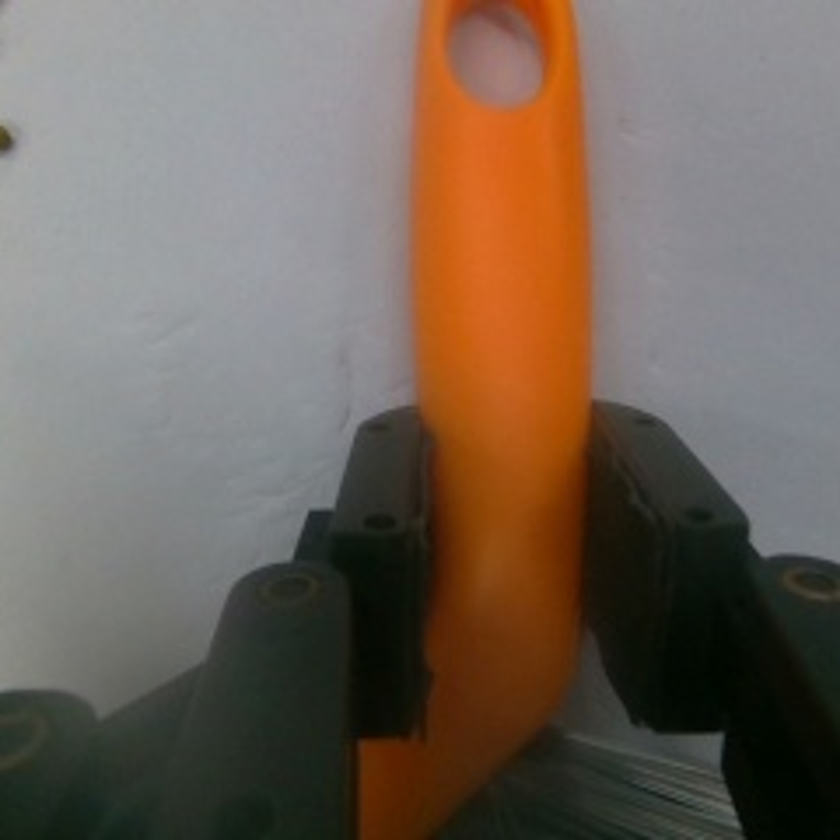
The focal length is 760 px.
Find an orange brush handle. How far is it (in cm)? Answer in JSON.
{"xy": [502, 295], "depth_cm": 8.8}
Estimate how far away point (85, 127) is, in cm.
11.6
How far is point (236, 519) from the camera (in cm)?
10.8
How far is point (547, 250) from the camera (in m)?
0.09
